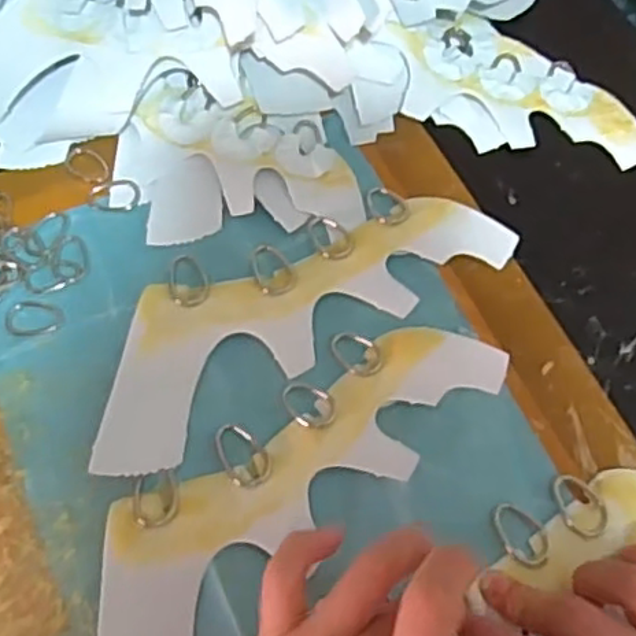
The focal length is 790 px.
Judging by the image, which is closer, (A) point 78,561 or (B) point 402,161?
(A) point 78,561

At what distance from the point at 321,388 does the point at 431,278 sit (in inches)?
3.29

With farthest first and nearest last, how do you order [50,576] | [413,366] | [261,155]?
[261,155]
[413,366]
[50,576]

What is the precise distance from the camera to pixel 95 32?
0.43 meters

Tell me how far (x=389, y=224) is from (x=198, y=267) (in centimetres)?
10.6

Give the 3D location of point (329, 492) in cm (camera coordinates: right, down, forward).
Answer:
(0.5, 7.9, 37.3)

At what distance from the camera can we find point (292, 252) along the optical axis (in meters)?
0.42

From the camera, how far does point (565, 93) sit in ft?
1.53

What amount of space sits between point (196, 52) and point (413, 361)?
0.21 metres

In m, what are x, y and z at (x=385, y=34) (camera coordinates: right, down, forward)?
(0.040, -0.168, 0.453)

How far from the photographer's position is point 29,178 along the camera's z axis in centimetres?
44.5

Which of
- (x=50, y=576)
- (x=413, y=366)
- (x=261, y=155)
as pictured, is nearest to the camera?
(x=50, y=576)

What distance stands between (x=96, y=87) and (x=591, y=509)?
0.33 metres

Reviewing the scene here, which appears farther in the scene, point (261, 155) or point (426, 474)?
point (261, 155)

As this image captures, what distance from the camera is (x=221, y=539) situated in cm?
36.3

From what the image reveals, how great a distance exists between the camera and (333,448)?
378mm

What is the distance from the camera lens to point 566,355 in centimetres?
40.4

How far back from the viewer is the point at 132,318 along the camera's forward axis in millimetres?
408

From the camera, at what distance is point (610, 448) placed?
38.4 cm

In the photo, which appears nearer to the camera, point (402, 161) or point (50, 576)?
point (50, 576)

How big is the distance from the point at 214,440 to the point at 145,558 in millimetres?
58

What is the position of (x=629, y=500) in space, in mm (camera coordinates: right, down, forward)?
(142, 82, 371)

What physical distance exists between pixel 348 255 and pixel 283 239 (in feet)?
0.12
